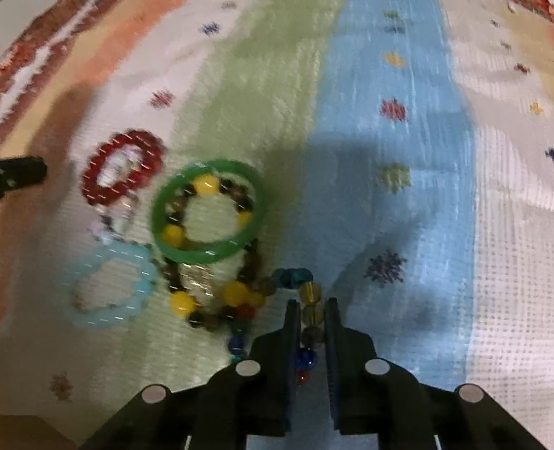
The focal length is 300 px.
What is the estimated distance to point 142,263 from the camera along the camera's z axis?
175mm

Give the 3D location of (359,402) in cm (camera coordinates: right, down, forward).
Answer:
(2.0, 4.5, 6.5)

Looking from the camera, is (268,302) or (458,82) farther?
(458,82)

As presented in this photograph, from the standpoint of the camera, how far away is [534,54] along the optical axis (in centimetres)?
22.5

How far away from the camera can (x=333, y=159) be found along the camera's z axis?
0.615ft

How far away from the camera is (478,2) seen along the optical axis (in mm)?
279

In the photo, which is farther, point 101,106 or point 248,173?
point 101,106

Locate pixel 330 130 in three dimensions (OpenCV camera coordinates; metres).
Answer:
(0.035, -0.065, 0.197)

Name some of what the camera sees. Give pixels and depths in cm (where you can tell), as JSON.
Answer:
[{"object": "green jade bangle", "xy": [208, 211]}, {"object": "multicoloured glass-bead bracelet", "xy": [309, 308]}, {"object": "striped desk cloth", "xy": [413, 140], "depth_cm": 18.4}]

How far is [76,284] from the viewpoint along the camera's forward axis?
6.88 inches

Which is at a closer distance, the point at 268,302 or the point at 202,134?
the point at 268,302

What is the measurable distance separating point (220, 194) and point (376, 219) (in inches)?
3.77

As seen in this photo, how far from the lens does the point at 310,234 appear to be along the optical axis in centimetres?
17.0

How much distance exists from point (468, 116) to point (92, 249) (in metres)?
0.293

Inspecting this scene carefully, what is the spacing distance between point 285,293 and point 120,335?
0.106 meters

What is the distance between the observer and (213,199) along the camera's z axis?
7.37 inches

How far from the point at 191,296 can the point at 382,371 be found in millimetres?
121

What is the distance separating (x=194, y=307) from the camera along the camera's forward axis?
16.1 cm
